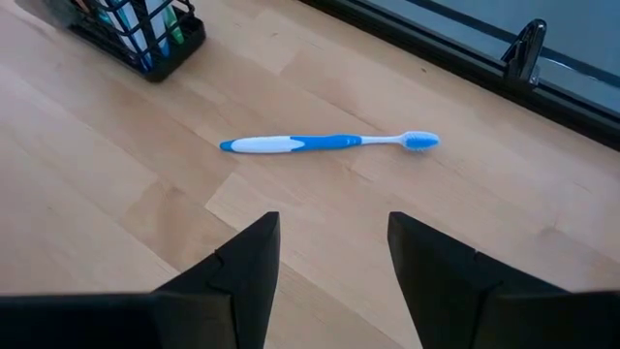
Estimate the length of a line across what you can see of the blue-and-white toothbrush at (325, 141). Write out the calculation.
Physical size ~ 18.0 cm
Edge pixels: (221, 143), (439, 140)
Apparent size = sqrt((439 - 221)**2 + (143 - 140)**2) = 218 px
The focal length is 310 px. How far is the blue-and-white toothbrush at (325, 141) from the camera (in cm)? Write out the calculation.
Depth = focal length * physical size / apparent size = 310 * 18.0 / 218 = 25.6 cm
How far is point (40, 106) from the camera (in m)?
0.28
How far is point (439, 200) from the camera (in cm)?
25.1
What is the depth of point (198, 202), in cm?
24.7
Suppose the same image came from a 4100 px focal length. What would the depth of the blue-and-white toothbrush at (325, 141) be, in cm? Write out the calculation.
Depth = focal length * physical size / apparent size = 4100 * 18.0 / 218 = 338.5 cm
